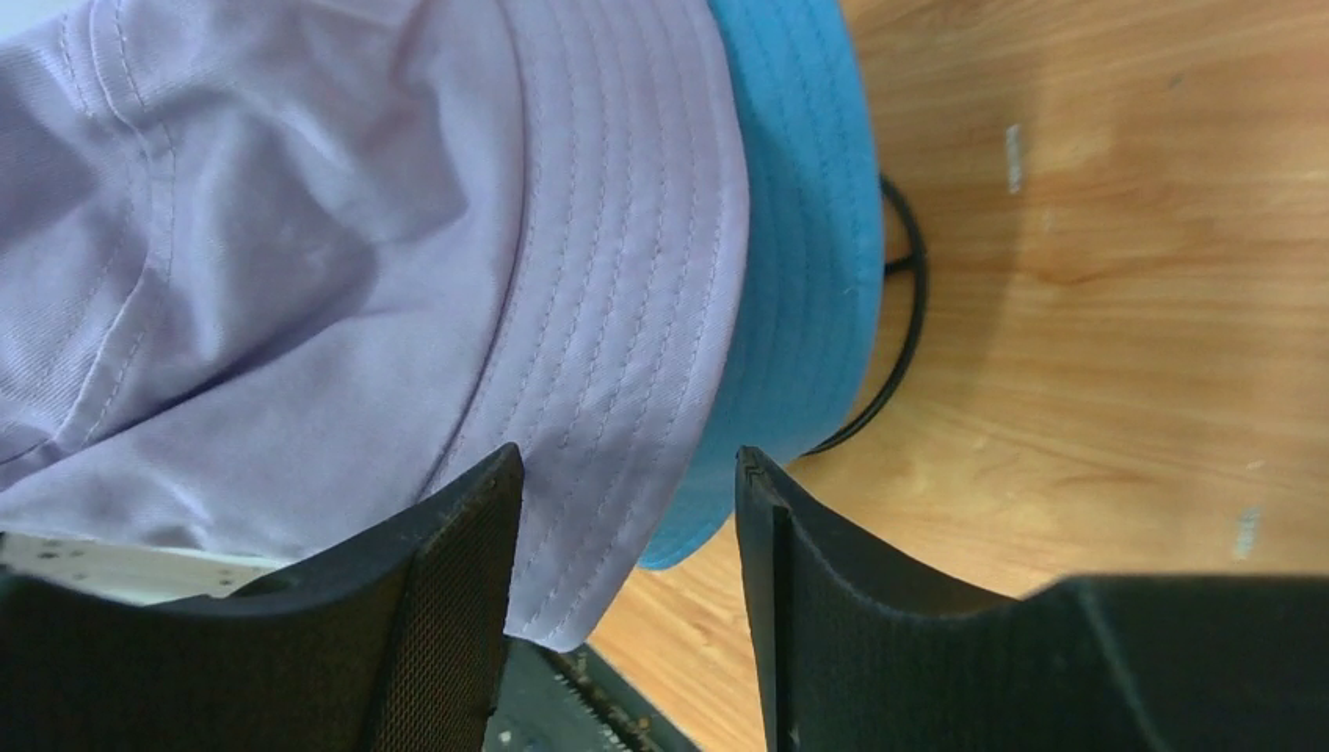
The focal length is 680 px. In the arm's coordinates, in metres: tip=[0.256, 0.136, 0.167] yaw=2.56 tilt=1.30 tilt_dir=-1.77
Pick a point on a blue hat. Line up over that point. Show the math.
Blue hat: at (809, 306)
Where the gripper would land: (631, 460)
Offset right in the image ≈ 0.012 m
Offset up in the image ≈ 0.042 m
Image right, in the arm's axes = (cos(yaw), sin(yaw)) = (cos(2.56), sin(2.56)) = (-0.836, 0.549)
Image up, in the arm's axes = (-sin(yaw), cos(yaw)) = (-0.549, -0.836)
Move = offset right · image right + offset up · image up = 0.012 · (-0.836, 0.549) + 0.042 · (-0.549, -0.836) = (-0.033, -0.029) m
New position = tip + move = (0.256, 0.136) + (-0.033, -0.029) = (0.223, 0.107) m
Distance to move = √((-0.033)² + (-0.029)²) = 0.044 m
Lined up before moving (within 0.02 m)? 0.044 ≥ 0.02, so no
